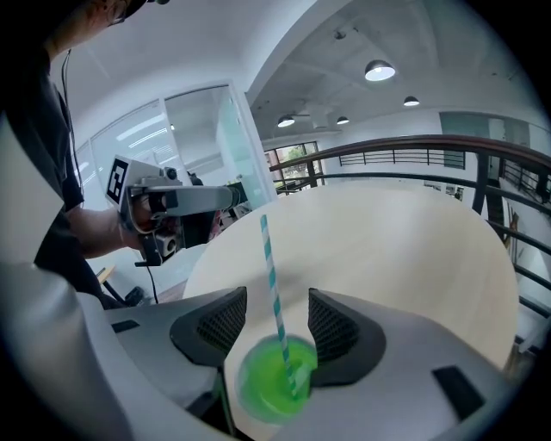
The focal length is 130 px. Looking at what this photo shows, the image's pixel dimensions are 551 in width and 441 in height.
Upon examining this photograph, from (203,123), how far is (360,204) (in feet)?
14.886

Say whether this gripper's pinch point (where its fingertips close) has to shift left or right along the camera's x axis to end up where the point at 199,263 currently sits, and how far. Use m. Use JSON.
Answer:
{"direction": "left", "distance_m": 0.267}

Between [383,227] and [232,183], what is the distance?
9.029 feet

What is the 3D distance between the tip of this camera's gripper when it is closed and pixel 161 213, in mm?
152

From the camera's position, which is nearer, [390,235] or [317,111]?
[390,235]

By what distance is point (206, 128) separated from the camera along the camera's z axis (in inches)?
120.82

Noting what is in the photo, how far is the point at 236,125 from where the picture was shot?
1.514 metres

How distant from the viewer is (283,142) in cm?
437.2

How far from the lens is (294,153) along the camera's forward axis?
525.8 cm

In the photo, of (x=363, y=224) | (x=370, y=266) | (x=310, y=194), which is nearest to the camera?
(x=370, y=266)

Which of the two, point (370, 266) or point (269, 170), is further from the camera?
point (269, 170)

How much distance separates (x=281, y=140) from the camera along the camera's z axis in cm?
421.6

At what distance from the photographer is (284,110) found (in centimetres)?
346.2

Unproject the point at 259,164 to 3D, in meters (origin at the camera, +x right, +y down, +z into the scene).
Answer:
(-0.217, -0.761, 1.612)

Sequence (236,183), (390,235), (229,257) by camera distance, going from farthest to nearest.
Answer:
(236,183), (229,257), (390,235)

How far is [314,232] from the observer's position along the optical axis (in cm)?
37.1

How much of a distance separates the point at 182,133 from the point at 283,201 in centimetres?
418.5

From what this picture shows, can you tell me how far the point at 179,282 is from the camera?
199.5 centimetres

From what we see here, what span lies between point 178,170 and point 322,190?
1522 millimetres

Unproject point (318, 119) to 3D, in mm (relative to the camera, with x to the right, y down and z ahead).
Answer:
(1374, -3312, 3382)

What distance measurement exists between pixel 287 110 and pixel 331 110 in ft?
5.301

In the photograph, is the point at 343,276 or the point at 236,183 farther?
the point at 236,183

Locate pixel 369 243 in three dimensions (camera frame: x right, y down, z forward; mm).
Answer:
(216, 48, 258)

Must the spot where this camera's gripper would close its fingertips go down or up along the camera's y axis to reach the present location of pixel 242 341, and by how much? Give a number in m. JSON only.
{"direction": "down", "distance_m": 0.131}

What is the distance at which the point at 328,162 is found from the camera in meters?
5.882

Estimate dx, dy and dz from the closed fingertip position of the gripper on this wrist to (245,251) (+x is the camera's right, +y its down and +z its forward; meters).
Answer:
(-0.088, 0.039, 0.288)

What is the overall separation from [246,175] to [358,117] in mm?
5576
